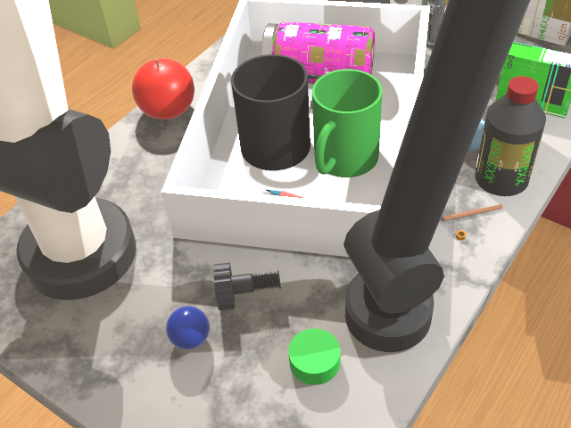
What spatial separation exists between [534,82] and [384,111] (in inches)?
8.91

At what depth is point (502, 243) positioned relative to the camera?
2.570 ft

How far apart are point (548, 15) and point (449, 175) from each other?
21.58 inches

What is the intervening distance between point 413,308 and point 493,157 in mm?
229

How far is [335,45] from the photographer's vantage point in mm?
918

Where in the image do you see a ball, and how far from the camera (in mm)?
(187, 327), 688 mm

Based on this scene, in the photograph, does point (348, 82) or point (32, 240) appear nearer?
point (32, 240)

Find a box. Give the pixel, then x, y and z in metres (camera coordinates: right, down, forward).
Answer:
(544, 72), at (0.316, -0.172, 0.878)

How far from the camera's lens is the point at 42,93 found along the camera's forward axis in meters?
0.62

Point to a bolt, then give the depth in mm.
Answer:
(238, 283), 728 mm

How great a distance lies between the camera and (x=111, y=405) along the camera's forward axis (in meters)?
0.68

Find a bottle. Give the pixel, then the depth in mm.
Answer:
(510,139), 766 mm

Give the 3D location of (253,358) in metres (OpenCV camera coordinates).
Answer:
(-0.031, 0.141, 0.707)

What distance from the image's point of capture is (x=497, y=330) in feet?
5.52

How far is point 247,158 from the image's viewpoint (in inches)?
34.67

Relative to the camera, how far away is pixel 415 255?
0.62m

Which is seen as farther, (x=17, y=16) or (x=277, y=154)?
(x=277, y=154)

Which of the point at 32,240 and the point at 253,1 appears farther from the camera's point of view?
the point at 253,1

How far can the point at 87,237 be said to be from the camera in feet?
2.44

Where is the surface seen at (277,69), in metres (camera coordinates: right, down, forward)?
(-0.010, -0.174, 0.865)

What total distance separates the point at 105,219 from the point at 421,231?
36.6cm
